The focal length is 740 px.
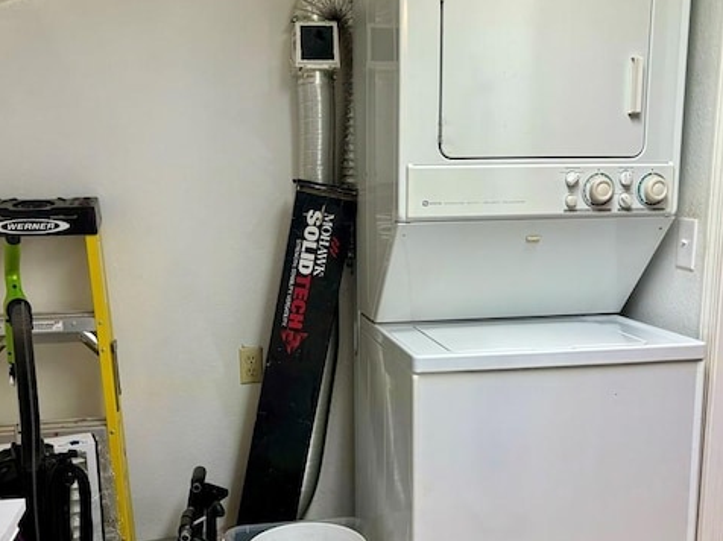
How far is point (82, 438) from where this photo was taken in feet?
6.26

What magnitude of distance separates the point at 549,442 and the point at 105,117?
4.94ft

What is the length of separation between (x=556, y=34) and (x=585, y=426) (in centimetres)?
90

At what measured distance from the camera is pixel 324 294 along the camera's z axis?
212 cm

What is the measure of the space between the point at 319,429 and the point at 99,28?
1.32m

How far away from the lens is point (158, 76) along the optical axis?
7.08 ft

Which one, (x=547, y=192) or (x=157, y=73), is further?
(x=157, y=73)

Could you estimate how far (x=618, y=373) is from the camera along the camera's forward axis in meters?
1.67

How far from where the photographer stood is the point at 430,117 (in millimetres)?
1672

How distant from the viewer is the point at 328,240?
2.11 metres

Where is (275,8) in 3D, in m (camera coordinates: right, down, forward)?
(-0.25, -0.77, 2.20)

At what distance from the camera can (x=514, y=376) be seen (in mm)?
1638

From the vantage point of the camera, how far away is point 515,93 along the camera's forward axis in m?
1.71

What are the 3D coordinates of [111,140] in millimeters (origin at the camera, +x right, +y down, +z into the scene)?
(-721, -374, 2149)

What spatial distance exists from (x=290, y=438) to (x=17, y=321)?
83 centimetres

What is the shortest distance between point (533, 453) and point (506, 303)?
451mm

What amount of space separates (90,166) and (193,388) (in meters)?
0.73

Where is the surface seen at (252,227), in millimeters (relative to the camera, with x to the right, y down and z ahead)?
(-331, -131, 2258)

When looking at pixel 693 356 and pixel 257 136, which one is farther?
pixel 257 136

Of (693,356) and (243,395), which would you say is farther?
(243,395)

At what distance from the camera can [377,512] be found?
1.99 m
